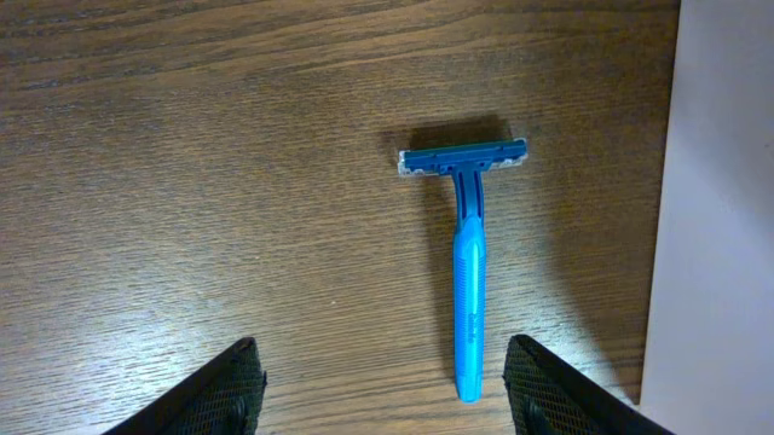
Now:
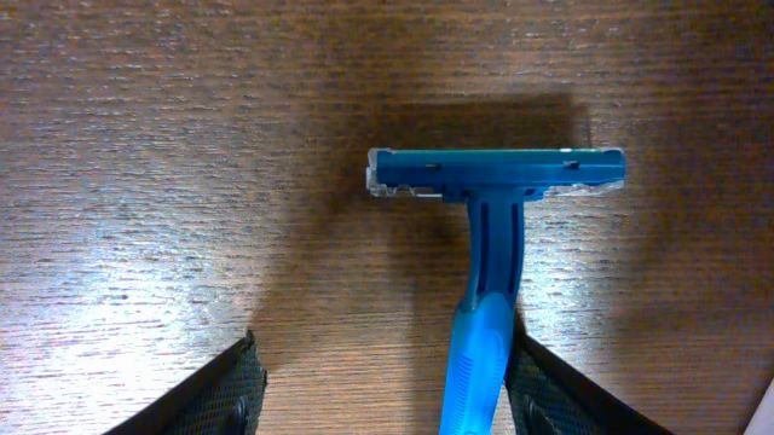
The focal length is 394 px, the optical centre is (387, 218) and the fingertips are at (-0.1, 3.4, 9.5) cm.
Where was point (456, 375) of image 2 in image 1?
[458, 274]
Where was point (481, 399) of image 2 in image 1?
[475, 284]
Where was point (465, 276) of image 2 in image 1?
[456, 222]
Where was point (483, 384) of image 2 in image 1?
[474, 275]
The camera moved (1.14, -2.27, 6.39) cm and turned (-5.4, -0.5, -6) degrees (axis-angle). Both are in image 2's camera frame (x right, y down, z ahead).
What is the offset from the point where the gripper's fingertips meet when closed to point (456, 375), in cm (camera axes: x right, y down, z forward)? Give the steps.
Match in image 1: (458, 274)
Lens distortion: small
With the camera's turn undone = (458, 274) rotated by (5.4, 0.5, 6) degrees = (457, 244)
Disparity in y = 244 - 375 = -131 px
Pixels from centre = 244 - 218 = 26 px
Depth = (focal length · move down - pixels from centre · move ahead) / disparity = (394 · (-2.27) - 26 · 6.39) / (-131) = (-894.38 - 166.14) / (-131) = -1060.52 / (-131) = 8.1 cm
Right of the camera = (x - centre x) · depth / focal length = (456 - 387) · 8.1 / 394 = 1.4 cm
Down from the camera = (y - centre y) · depth / focal length = (375 - 218) · 8.1 / 394 = 3.2 cm
Offset = (right, down, depth) - fingertips = (1.4, 3.2, 8.1) - (-0.1, 3.4, 9.5) = (1.5, -0.2, -1.4) cm
Between the fingers? yes
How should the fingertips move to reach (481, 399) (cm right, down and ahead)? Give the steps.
Match in image 1: (475, 284)
Lens distortion: small
With the camera's turn undone = (475, 284) rotated by (5.4, 0.5, 6) degrees = (472, 255)
Disparity in y = 255 - 399 = -144 px
Pixels from centre = 255 - 218 = 37 px
Depth = (focal length · move down - pixels from centre · move ahead) / disparity = (394 · (-2.27) - 37 · 6.39) / (-144) = (-894.38 - 236.43) / (-144) = -1130.81 / (-144) = 7.9 cm
Right of the camera = (x - centre x) · depth / focal length = (481 - 387) · 7.9 / 394 = 1.9 cm
Down from the camera = (y - centre y) · depth / focal length = (399 - 218) · 7.9 / 394 = 3.6 cm
Offset = (right, down, depth) - fingertips = (1.9, 3.6, 7.9) - (-0.1, 3.4, 9.5) = (2.0, 0.2, -1.6) cm
Between the fingers? yes
